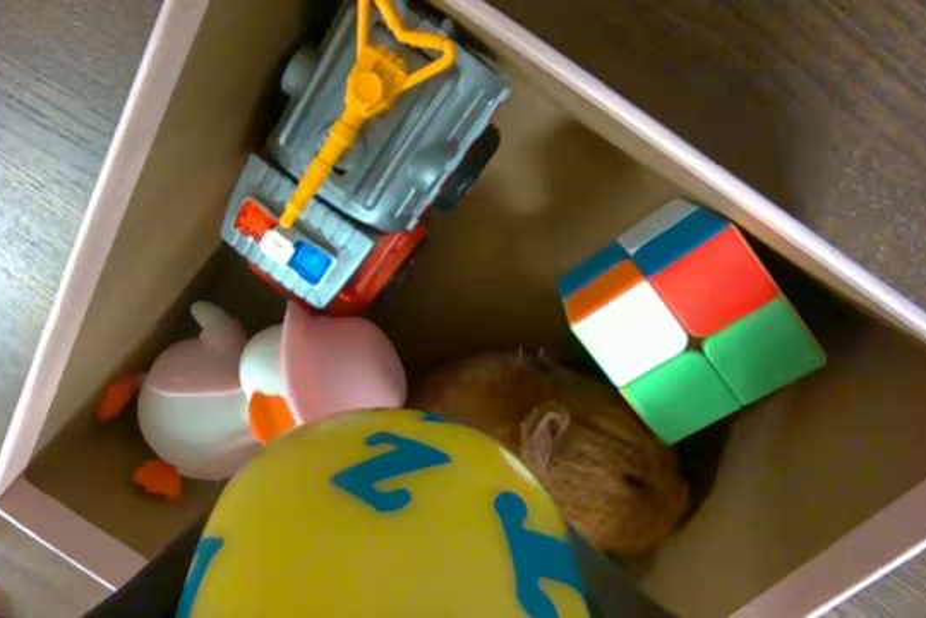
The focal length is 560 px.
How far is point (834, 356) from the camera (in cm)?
15.3
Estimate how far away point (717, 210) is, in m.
0.152
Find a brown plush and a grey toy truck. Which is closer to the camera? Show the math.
Brown plush: pixel (594, 455), depth ~ 16.4 cm
Grey toy truck: pixel (362, 146), depth ~ 13.6 cm
Compare the depths: 13.6 < 16.4
Closer to the camera: grey toy truck
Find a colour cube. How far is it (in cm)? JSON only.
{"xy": [691, 318], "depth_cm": 15.4}
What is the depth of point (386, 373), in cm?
18.9
